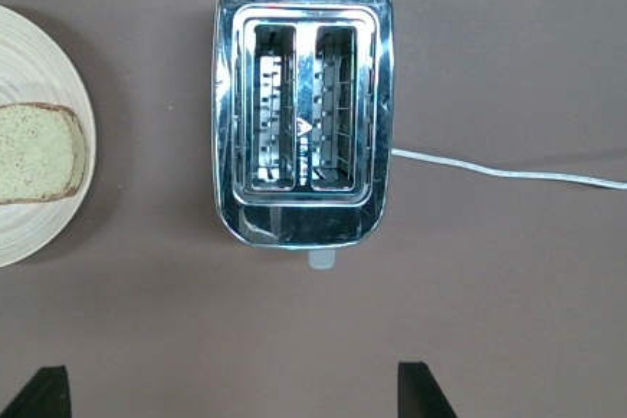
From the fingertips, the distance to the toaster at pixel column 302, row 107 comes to 13.3 in.
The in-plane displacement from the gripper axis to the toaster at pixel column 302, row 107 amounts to 1.6 in right and 3.1 in up.
